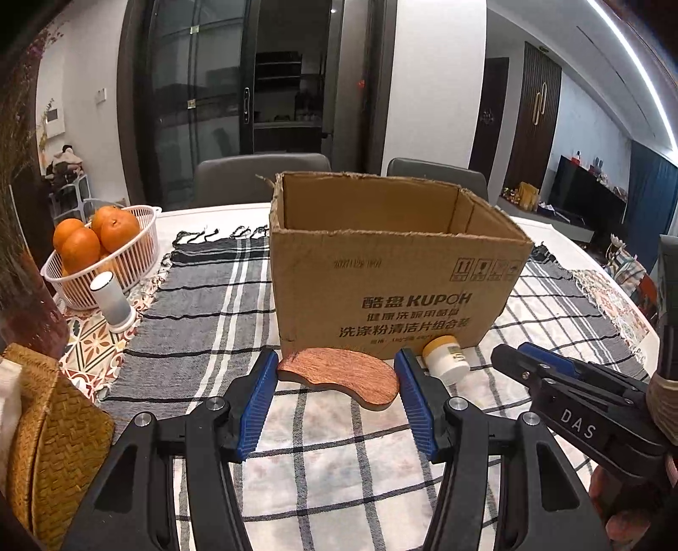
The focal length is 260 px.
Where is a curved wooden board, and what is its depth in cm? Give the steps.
Position in the image: (343, 375)
Edge pixels: (334, 390), (348, 350)
Apparent span = sqrt((348 - 334)^2 + (390 - 350)^2) = 42 px
Real span: about 1.9 cm
Depth = focal length * real span / apparent span = 260 * 1.9 / 42 = 11.8 cm
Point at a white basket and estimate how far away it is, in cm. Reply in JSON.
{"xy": [127, 259], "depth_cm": 29.9}
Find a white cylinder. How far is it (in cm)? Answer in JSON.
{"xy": [112, 305], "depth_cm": 23.9}
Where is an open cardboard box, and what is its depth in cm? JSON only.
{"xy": [394, 271], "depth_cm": 18.6}
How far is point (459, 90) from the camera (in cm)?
106.1
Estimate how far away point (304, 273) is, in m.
0.177
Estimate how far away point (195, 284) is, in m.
0.340
